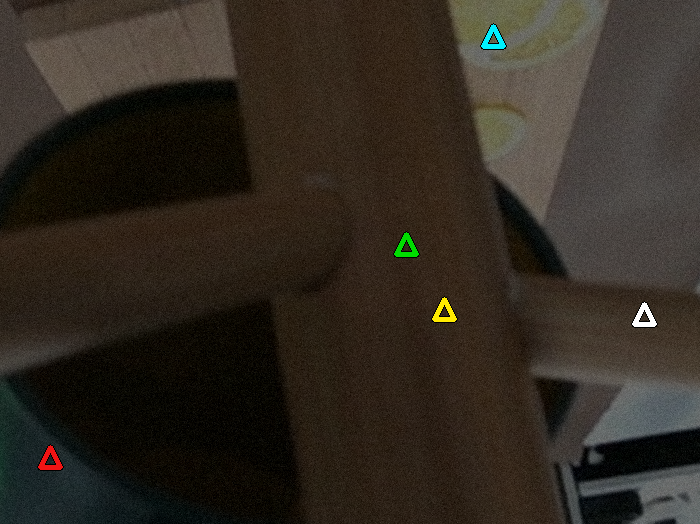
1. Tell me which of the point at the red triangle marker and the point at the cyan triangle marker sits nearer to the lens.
The point at the red triangle marker.
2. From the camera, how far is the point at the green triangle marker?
About 9.9 cm.
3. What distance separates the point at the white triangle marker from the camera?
About 10.2 cm.
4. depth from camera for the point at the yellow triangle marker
About 9.7 cm.
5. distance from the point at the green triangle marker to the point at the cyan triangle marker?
About 38.7 cm.
